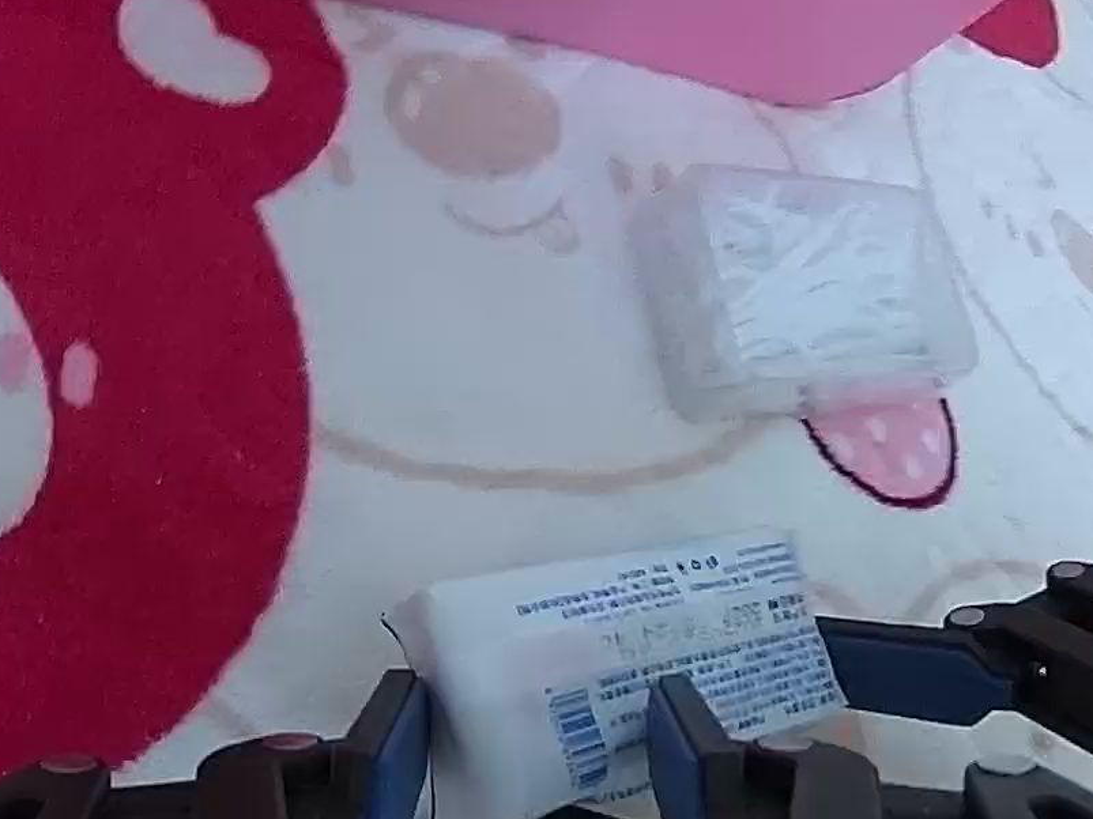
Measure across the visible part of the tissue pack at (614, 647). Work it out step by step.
True size ≈ 3.8 cm
Opposite edges: (595, 559), (646, 787)
Size in the image = √((646 - 595)² + (787 - 559)²) = 234 px
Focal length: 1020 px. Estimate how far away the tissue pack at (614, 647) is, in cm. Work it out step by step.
Distance = focal length · true size / size in the image = 1020 · 3.8 / 234 = 16.6 cm
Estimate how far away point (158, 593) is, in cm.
18.0
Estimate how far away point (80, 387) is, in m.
0.184
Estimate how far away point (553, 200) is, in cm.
25.2
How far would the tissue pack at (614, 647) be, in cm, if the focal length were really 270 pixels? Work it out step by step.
Distance = focal length · true size / size in the image = 270 · 3.8 / 234 = 4.4 cm
